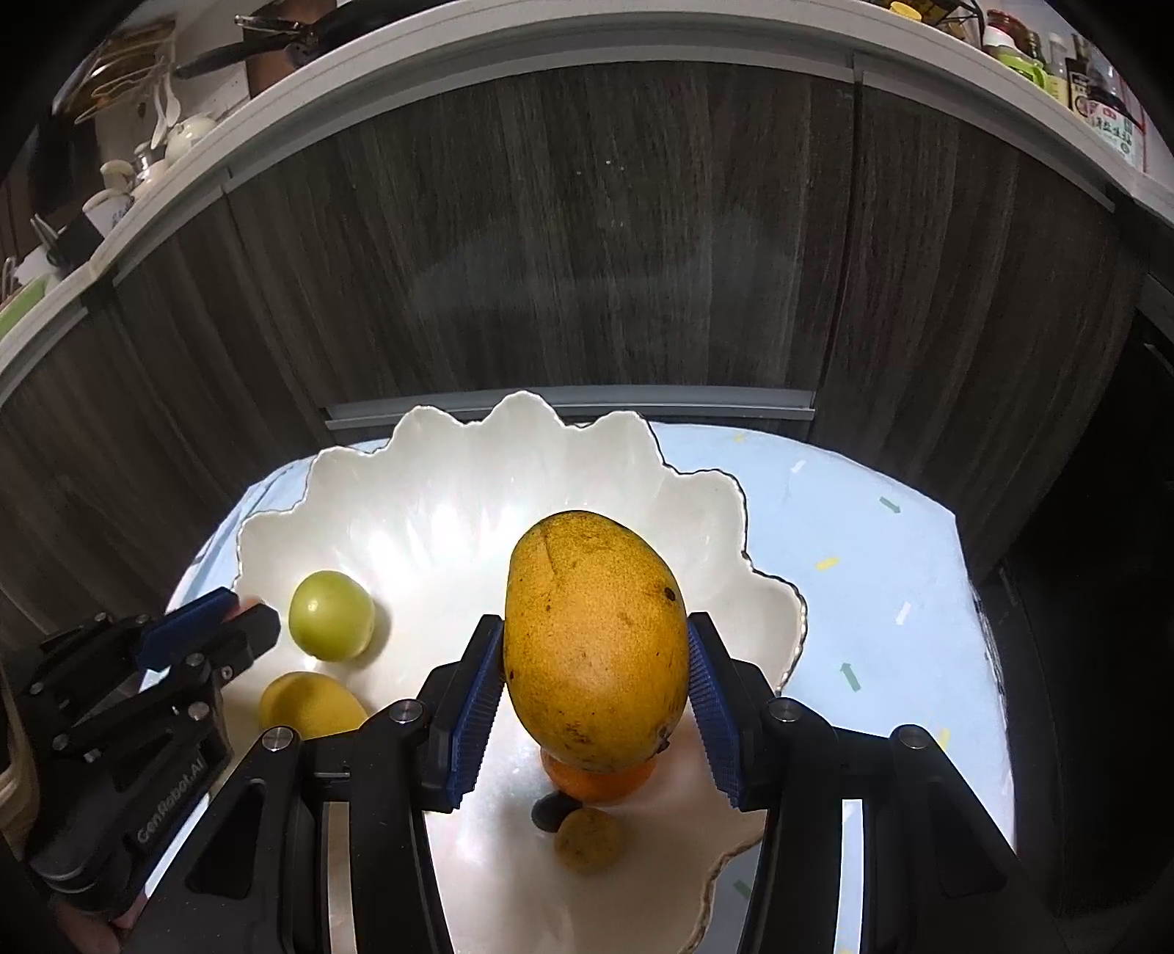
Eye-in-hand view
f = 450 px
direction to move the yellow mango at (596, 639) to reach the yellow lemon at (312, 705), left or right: left
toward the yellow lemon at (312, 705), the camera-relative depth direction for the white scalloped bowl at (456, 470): closer
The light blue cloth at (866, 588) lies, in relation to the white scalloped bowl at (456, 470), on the right side of it in the image.
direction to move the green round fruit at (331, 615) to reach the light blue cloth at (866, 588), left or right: right
